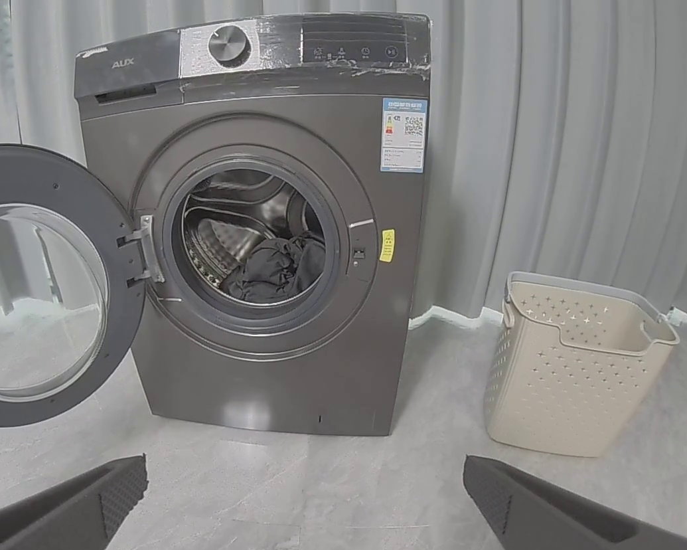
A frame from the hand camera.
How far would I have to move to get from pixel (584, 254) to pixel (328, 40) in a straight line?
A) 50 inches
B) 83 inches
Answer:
A
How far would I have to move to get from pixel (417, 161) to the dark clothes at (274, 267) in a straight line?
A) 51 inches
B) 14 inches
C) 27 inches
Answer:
B
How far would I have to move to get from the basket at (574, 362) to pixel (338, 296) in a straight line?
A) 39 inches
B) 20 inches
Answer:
B
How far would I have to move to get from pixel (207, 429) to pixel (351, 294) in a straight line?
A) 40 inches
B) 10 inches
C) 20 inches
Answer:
C
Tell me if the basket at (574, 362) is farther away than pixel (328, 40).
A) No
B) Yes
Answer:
B
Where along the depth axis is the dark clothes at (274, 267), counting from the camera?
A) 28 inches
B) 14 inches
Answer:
A
